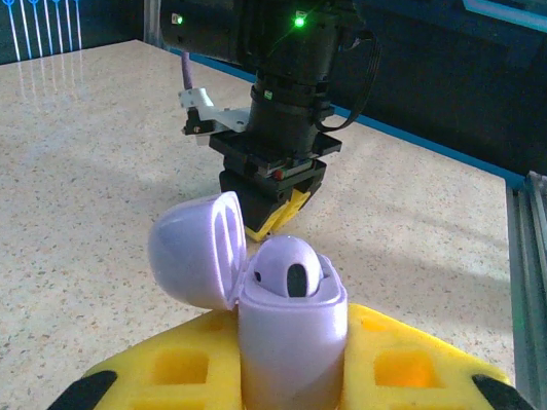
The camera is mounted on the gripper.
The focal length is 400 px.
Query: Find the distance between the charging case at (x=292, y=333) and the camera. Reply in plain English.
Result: The distance between the camera and the charging case at (x=292, y=333) comes out to 6.5 cm.
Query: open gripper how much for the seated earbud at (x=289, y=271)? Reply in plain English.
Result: Width-wise, the seated earbud at (x=289, y=271) comes in at 1.3 cm.
